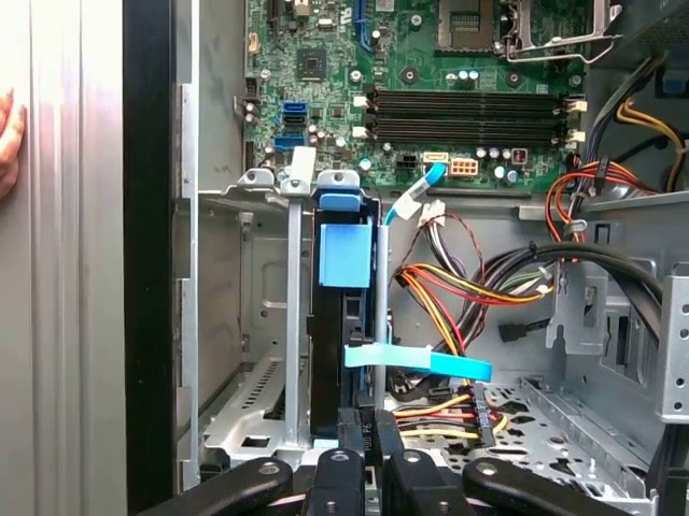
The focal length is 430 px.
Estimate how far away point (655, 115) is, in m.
0.310
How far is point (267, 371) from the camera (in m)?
0.293
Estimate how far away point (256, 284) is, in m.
0.332
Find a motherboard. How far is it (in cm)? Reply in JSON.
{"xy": [398, 86], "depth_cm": 30.5}
